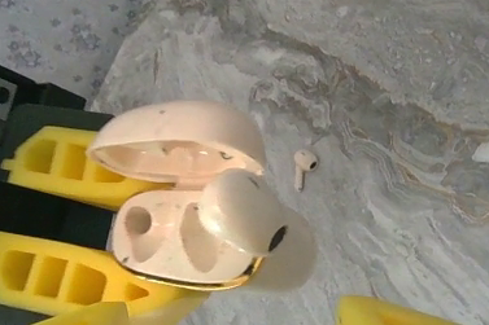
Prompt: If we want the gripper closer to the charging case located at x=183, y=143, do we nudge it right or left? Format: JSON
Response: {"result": "left"}

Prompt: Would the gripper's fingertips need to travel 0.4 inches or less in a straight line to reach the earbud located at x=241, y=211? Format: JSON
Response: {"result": false}

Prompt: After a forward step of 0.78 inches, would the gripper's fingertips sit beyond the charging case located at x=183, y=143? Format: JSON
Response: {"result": false}

